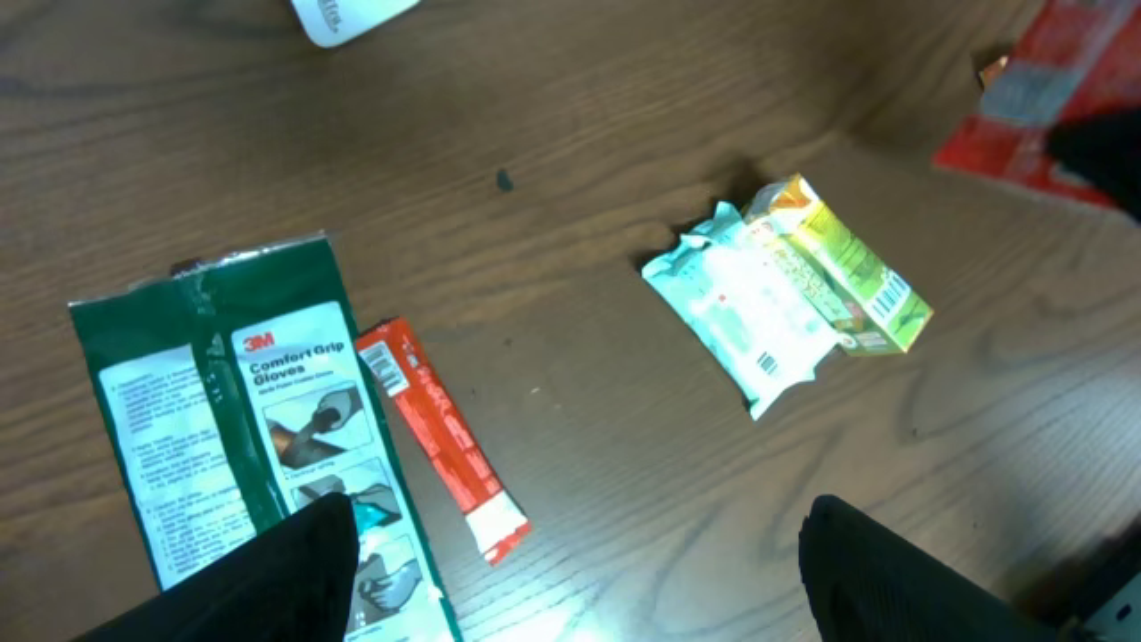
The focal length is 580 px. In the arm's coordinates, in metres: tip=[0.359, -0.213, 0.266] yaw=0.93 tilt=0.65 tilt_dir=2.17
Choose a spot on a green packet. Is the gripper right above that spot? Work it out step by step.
Green packet: at (239, 407)
Spot straight below the gripper: (468, 442)
Gap right in the picture ≈ -0.125 m
Gap up in the picture ≈ 0.019 m
Picture right, in the arm's axes = (cos(yaw), sin(yaw)) = (cos(0.93), sin(0.93)) = (0.598, 0.802)
Picture up, in the arm's axes = (-sin(yaw), cos(yaw)) = (-0.802, 0.598)
Move = gap right · picture right + gap up · picture up = -0.125 · (0.598, 0.802) + 0.019 · (-0.802, 0.598) = (-0.090, -0.089) m
Target = tip + move = (0.359, -0.213) + (-0.090, -0.089) = (0.269, -0.302) m
Distance to move = √((-0.090)² + (-0.089)²) = 0.127 m
Lined up (within 0.02 m)? 0.127 ≥ 0.02, so no
